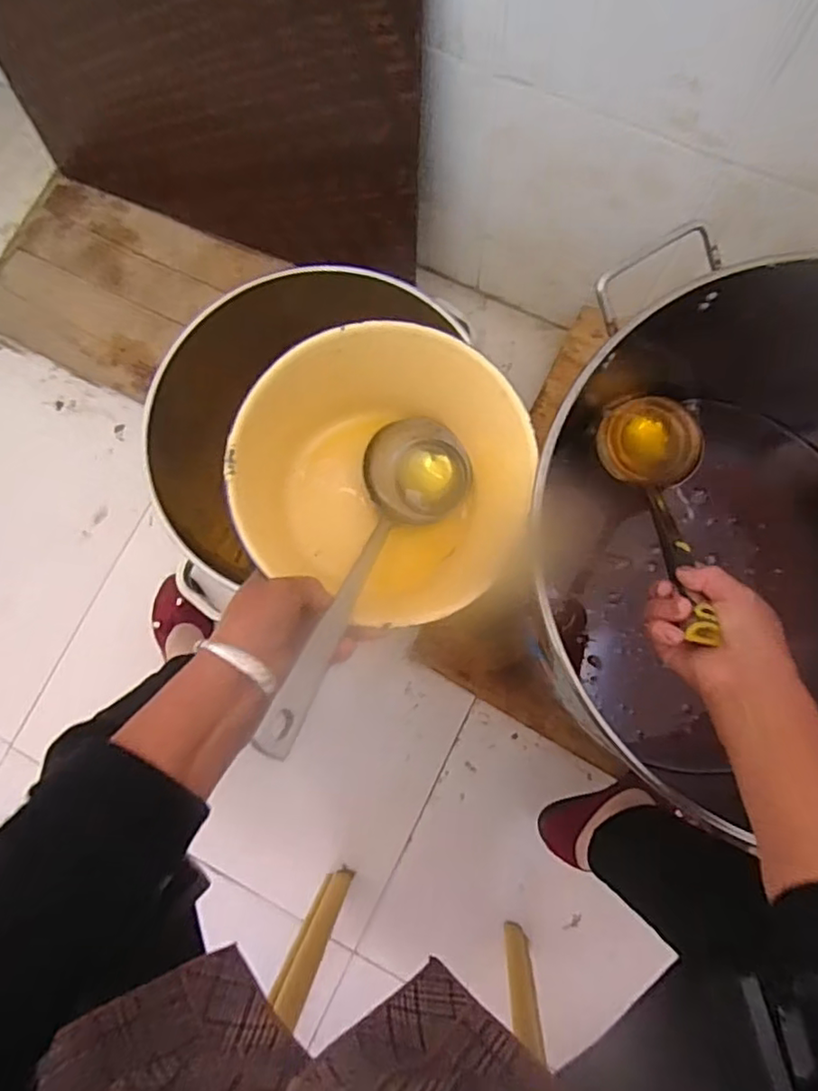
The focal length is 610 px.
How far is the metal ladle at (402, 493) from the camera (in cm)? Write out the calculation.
Edges: (418, 418), (283, 759)
Physical size ≈ 26.4 cm
Apparent size = sqrt((418 - 283)^2 + (759 - 418)^2) = 367 px
Distance from the camera = focal length * physical size / apparent size = 610 * 26.4 / 367 = 43.9 cm
